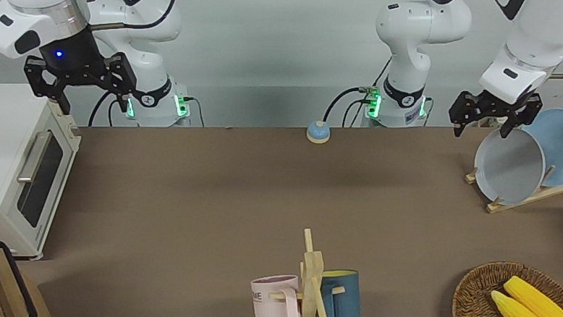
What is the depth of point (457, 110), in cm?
81.2
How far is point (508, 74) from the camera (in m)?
0.69
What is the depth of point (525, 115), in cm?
83.4
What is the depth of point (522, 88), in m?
0.68
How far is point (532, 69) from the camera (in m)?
0.68
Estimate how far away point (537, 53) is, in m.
0.66
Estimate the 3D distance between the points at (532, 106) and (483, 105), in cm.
8.8
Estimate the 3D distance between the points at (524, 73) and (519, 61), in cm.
1.9
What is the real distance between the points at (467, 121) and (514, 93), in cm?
15.3
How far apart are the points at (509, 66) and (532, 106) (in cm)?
14.8
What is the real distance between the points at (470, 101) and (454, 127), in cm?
8.1
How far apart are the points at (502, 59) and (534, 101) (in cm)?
14.9
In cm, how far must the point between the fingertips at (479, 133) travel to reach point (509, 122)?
5.5
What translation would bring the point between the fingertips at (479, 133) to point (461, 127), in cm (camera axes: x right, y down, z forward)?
-4.9, -0.7, -3.1
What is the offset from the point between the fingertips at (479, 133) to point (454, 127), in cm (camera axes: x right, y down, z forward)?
-5.7, -0.8, -1.7
